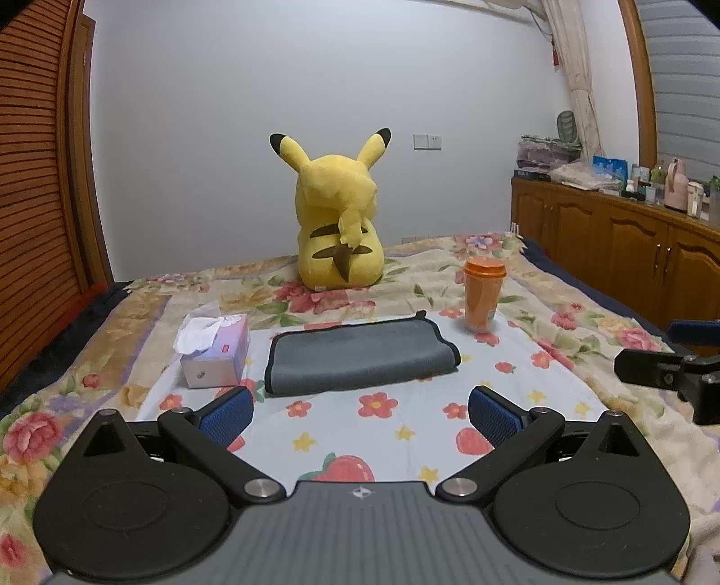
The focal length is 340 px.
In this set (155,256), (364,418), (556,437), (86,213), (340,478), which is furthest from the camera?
(155,256)

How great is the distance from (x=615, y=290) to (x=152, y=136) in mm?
2498

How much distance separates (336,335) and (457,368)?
0.229m

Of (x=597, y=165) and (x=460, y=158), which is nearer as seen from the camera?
(x=597, y=165)

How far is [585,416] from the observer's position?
0.385 m

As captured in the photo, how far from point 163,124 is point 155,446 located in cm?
198.3

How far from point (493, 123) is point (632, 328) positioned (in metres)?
1.646

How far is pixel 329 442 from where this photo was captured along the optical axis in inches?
15.36

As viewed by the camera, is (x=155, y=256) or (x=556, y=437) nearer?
(x=556, y=437)

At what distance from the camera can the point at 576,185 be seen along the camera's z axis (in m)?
1.373

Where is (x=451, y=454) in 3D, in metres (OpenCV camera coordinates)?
(0.102, 0.168, 0.362)

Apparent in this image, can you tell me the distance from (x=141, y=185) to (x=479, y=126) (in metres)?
2.016

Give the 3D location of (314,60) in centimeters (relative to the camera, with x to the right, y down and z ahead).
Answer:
(-27.5, -135.6, 142.3)

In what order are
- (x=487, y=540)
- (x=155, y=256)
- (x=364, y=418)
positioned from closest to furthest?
(x=487, y=540)
(x=364, y=418)
(x=155, y=256)

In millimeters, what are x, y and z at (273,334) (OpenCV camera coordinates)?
(-182, 44, 644)

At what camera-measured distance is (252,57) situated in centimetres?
134.0

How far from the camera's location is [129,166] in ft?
4.660

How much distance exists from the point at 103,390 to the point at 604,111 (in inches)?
96.40

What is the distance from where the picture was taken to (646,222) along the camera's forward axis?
0.981 metres

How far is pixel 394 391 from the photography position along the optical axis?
0.479m

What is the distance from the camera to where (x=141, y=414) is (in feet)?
1.340

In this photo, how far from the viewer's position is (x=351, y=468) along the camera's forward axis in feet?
1.148

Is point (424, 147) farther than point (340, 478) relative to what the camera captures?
Yes
